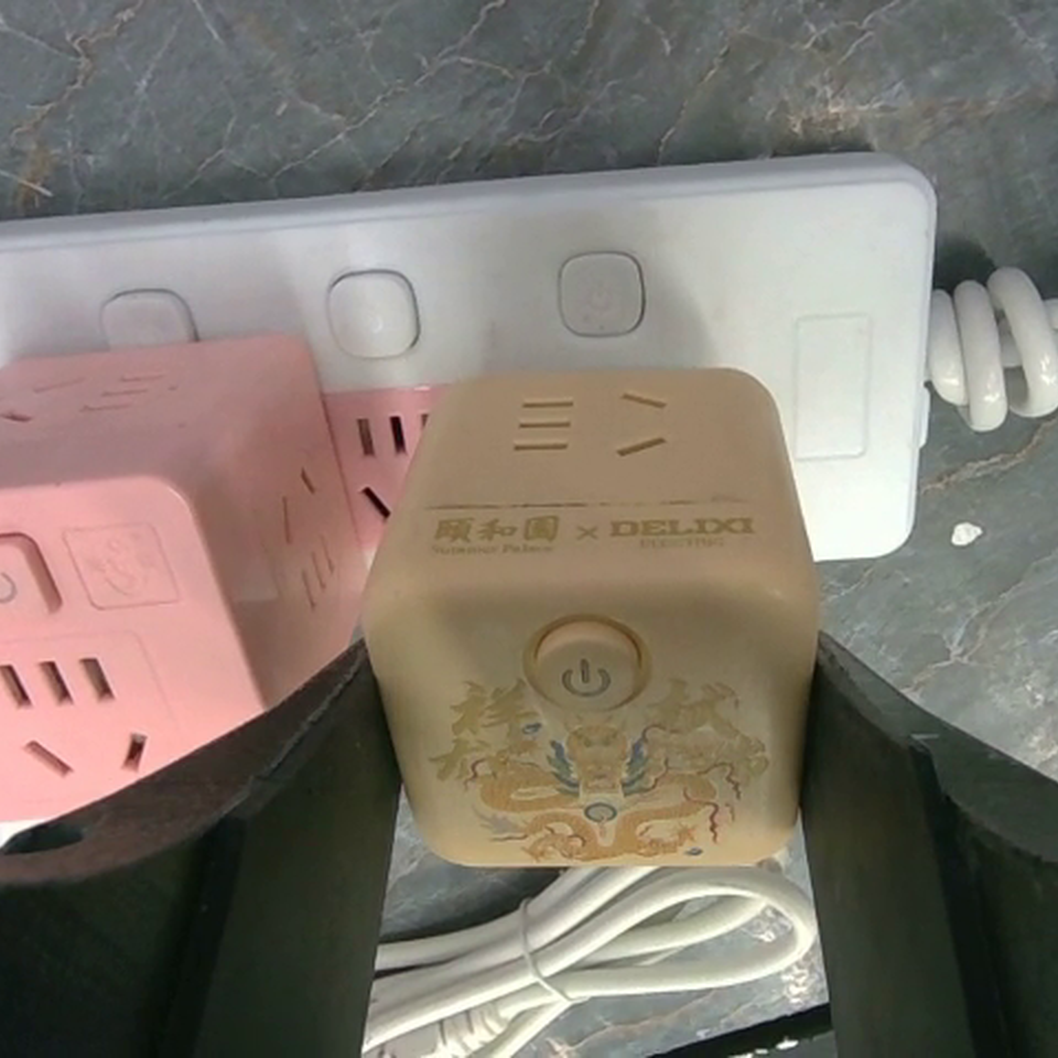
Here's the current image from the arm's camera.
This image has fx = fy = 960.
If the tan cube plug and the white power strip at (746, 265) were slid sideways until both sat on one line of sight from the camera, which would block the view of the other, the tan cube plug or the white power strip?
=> the tan cube plug
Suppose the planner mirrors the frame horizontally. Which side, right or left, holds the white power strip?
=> left
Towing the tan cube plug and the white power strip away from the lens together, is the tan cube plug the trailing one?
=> yes
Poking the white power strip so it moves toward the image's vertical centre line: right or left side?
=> right
